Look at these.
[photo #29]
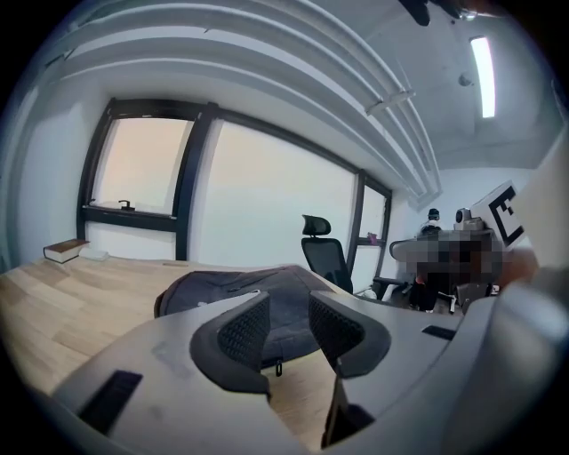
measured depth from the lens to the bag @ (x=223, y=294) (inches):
12.7
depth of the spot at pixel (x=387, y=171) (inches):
50.4
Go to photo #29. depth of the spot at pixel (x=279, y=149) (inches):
39.6
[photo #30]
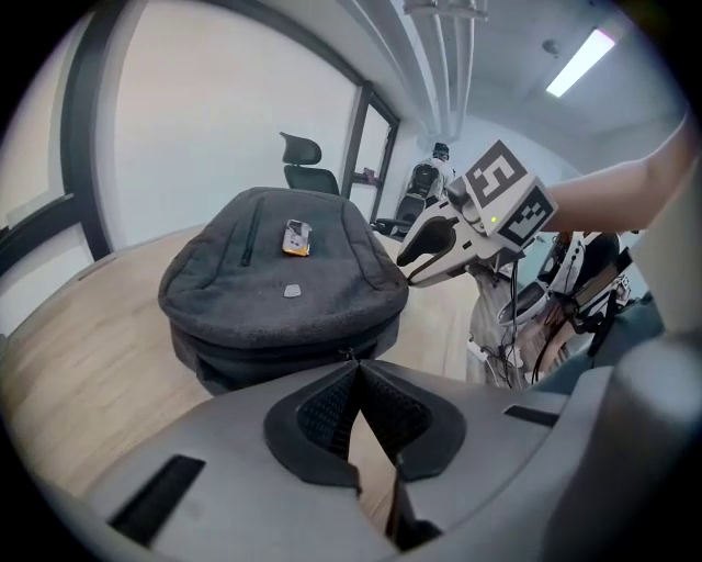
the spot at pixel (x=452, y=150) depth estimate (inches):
80.7
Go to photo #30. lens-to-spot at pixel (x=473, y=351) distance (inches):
45.6
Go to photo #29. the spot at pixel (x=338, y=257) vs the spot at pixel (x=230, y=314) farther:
spot at pixel (x=338, y=257)
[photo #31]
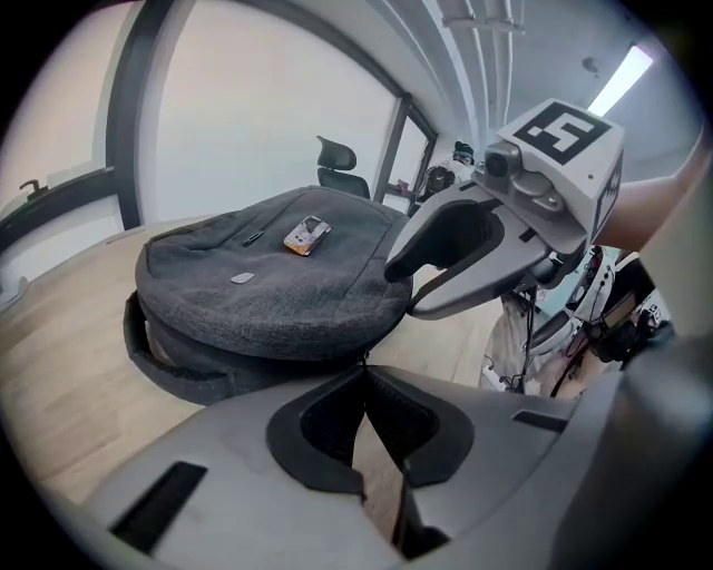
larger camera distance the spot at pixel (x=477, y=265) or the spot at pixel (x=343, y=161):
spot at pixel (x=343, y=161)
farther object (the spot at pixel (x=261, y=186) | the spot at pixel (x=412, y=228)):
spot at pixel (x=261, y=186)
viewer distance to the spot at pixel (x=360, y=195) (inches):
37.5
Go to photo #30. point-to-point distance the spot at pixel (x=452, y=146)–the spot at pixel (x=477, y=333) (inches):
110.4
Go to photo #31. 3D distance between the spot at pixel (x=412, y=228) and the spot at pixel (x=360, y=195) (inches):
37.8
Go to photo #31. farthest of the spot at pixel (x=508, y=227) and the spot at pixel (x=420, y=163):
spot at pixel (x=420, y=163)
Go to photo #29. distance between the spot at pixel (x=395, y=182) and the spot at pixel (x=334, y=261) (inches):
59.2
